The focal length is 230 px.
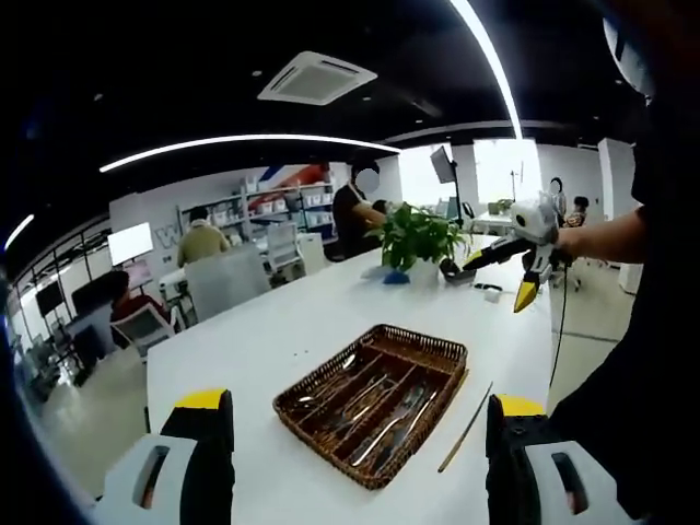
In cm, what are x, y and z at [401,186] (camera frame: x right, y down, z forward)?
(106.1, -277.1, 599.4)

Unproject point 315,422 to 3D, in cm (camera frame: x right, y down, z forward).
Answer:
(-8.8, 24.8, 36.0)

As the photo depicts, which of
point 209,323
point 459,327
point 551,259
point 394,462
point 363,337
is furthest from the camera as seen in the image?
point 209,323

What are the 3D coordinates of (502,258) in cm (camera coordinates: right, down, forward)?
(24.6, -4.8, 35.6)

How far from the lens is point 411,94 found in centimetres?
265.1

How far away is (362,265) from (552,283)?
266.9 cm

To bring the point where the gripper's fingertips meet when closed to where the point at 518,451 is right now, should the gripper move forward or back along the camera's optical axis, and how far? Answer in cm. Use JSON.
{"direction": "back", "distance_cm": 7.1}

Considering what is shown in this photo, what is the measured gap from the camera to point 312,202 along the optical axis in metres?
5.853

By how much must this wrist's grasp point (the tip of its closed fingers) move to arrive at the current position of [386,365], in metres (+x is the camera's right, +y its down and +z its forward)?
(0.054, 0.131, 0.378)

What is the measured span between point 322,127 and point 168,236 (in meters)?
4.057

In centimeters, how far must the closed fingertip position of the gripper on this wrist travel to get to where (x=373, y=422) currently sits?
29.5

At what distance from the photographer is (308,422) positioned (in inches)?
13.72

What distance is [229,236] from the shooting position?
182.08 inches

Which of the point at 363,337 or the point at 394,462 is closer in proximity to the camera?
the point at 394,462

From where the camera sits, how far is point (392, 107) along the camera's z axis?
3191mm

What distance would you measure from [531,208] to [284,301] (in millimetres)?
957

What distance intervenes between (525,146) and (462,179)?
1919 mm

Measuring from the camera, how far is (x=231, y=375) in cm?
52.6

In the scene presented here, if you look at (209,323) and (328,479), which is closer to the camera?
(328,479)

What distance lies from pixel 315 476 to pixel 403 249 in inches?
30.64

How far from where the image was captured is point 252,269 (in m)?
1.171

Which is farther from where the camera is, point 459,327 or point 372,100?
point 372,100

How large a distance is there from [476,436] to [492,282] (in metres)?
0.729

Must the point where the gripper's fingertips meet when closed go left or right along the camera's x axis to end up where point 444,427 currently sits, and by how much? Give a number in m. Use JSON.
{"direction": "right", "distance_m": 0.145}

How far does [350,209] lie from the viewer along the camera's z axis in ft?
5.391

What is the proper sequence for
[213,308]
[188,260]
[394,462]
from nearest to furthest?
[394,462] → [213,308] → [188,260]

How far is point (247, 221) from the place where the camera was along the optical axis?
4700 mm
